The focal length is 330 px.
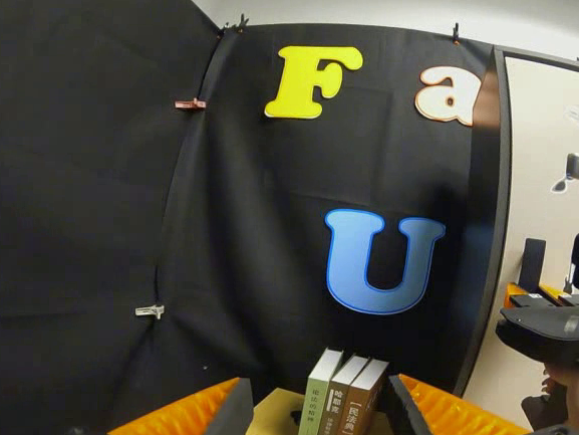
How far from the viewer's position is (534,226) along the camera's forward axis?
357mm

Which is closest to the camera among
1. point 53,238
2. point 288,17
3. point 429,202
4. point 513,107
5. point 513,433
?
point 513,433

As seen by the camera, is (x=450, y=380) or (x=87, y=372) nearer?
(x=450, y=380)

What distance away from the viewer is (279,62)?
1.015m

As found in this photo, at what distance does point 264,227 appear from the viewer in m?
0.949

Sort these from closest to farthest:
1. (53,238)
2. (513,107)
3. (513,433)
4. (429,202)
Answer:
(513,433) < (513,107) < (53,238) < (429,202)

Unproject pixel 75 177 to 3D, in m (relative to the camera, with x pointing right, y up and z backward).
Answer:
(-0.525, 0.115, -0.655)

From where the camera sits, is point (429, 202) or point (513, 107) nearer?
point (513, 107)

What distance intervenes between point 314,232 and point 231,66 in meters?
0.752

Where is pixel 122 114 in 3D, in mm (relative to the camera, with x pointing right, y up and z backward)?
(-467, 326, -765)

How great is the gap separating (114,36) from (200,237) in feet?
2.467

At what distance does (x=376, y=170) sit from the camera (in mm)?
898

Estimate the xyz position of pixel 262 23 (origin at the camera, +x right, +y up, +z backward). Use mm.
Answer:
(-133, 918, -1112)

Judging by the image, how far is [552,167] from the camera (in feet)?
1.161

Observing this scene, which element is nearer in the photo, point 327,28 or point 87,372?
point 87,372

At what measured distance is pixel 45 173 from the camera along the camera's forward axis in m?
0.569

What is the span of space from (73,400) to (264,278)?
710mm

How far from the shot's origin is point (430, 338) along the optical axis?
0.803 m

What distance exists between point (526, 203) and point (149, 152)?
3.076ft

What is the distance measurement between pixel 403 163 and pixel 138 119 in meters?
0.788

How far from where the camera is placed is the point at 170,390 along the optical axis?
922 mm

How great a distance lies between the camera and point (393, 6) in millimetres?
995

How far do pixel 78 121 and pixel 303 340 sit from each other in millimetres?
928
